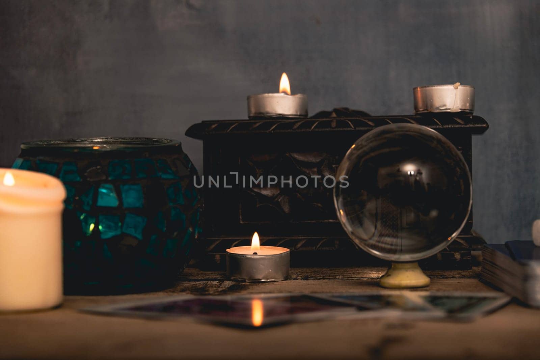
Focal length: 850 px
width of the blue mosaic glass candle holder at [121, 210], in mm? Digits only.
97
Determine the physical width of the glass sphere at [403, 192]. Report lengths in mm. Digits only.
79
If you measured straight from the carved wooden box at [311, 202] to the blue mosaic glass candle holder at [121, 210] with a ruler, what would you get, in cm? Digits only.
14.5
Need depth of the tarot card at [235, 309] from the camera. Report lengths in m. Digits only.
0.437
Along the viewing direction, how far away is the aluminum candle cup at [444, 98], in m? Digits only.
0.568
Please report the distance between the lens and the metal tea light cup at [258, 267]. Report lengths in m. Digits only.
0.516
